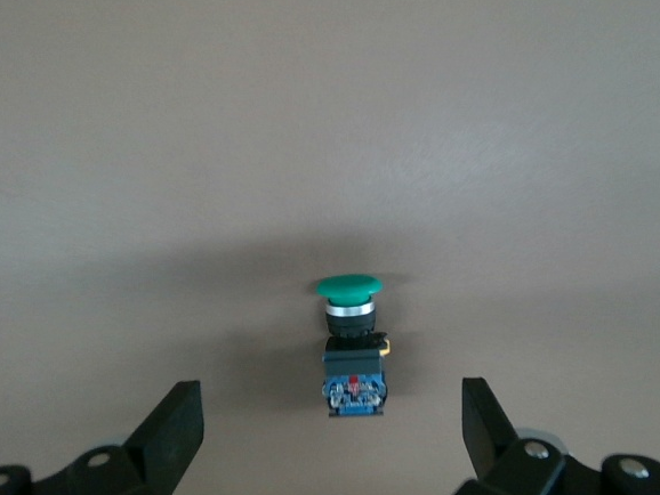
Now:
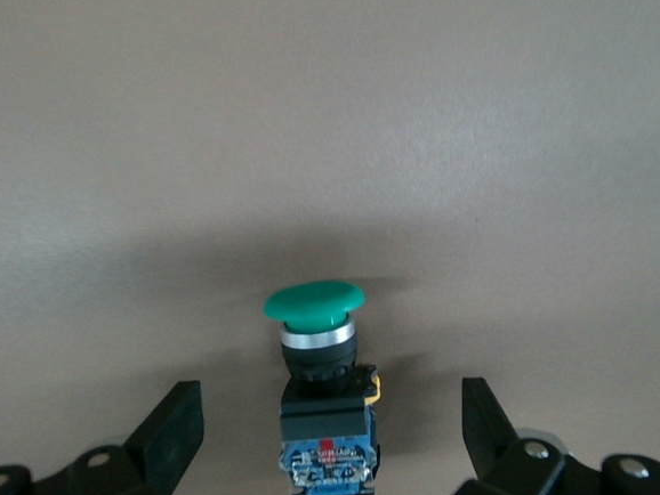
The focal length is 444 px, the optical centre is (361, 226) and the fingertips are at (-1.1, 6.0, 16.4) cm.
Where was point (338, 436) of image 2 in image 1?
[361, 374]
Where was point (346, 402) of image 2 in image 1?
[367, 352]
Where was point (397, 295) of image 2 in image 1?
[403, 286]
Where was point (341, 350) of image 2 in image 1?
[366, 319]
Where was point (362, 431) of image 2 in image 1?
[377, 372]
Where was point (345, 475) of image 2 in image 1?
[364, 400]
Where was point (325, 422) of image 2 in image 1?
[353, 365]
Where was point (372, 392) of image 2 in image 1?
[385, 348]
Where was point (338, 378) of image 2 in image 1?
[363, 337]
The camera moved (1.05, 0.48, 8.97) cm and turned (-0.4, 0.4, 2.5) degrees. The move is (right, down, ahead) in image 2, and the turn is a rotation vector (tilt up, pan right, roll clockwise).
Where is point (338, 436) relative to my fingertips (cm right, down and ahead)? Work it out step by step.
Same point in image 1: (361, 374)
Lens distortion: small
Without the rotation = (361, 374) rotated by (0.4, -0.4, -2.5) degrees = (364, 370)
Parallax in y = 370 - 436 = -66 px
Pixels from centre = 370 - 226 = 144 px
Depth = (focal length * move down - pixels from centre * move ahead) / parallax = (444 * 0.48 - 144 * 8.97) / (-66) = (213.12 - 1291.68) / (-66) = -1078.56 / (-66) = 16.3 cm
Right of the camera = (x - centre x) * depth / focal length = (338 - 361) * 16.3 / 444 = -0.8 cm
Down from the camera = (y - centre y) * depth / focal length = (436 - 226) * 16.3 / 444 = 7.7 cm
From the fingertips = (right, down, depth) - fingertips = (-0.8, 7.7, 16.3) - (-1.1, 6.0, 16.4) = (0.3, 1.7, -0.1) cm
Between the fingers? no
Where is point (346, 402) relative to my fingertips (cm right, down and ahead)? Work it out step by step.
Same point in image 1: (367, 352)
Lens distortion: small
Without the rotation = (367, 352) rotated by (0.4, -0.4, -2.5) degrees = (369, 348)
Parallax in y = 348 - 402 = -54 px
Pixels from centre = 348 - 226 = 122 px
Depth = (focal length * move down - pixels from centre * move ahead) / parallax = (444 * 0.48 - 122 * 8.97) / (-54) = (213.12 - 1094.34) / (-54) = -881.22 / (-54) = 16.3 cm
Right of the camera = (x - centre x) * depth / focal length = (346 - 361) * 16.3 / 444 = -0.6 cm
Down from the camera = (y - centre y) * depth / focal length = (402 - 226) * 16.3 / 444 = 6.5 cm
From the fingertips = (right, down, depth) - fingertips = (-0.6, 6.5, 16.3) - (-1.1, 6.0, 16.4) = (0.5, 0.5, -0.1) cm
Between the fingers? yes
